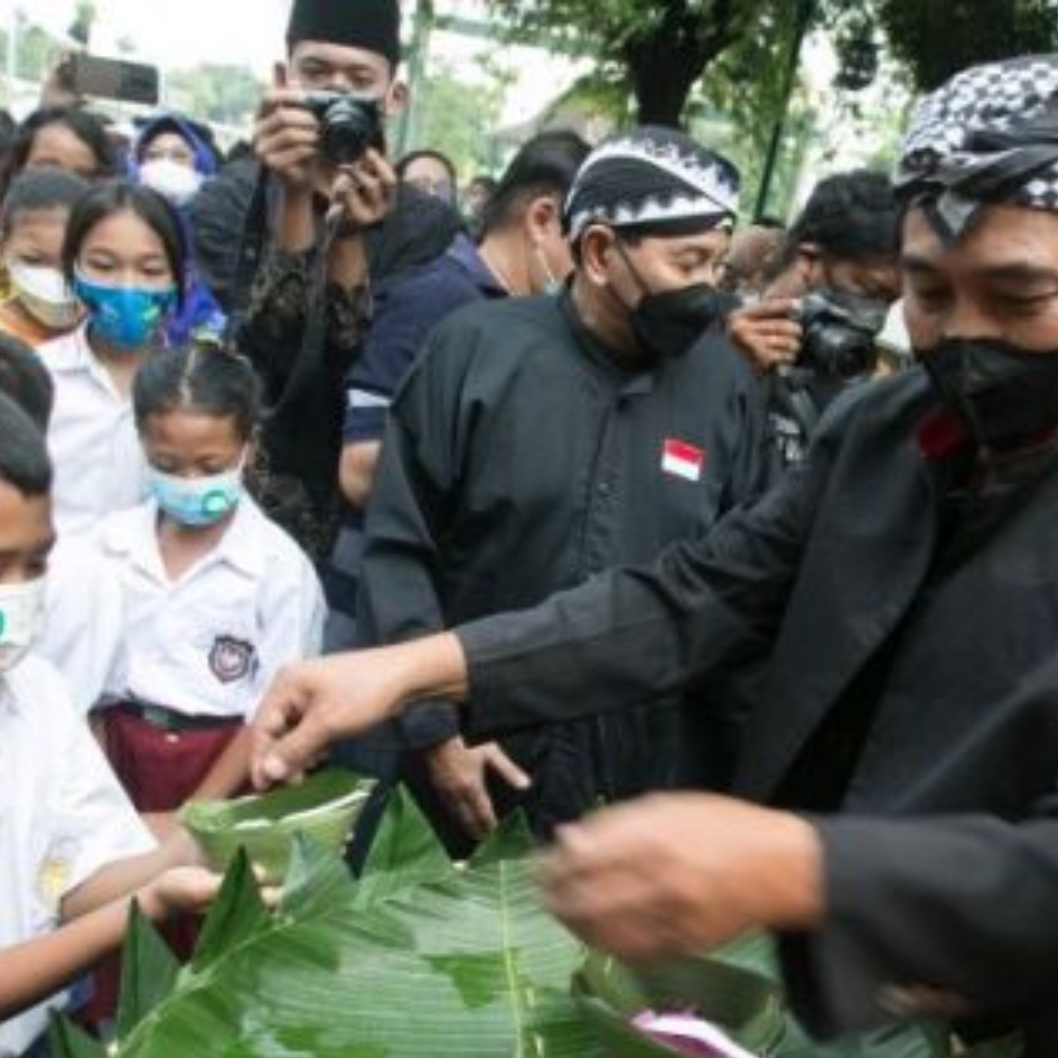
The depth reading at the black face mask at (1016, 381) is 1.37 meters.
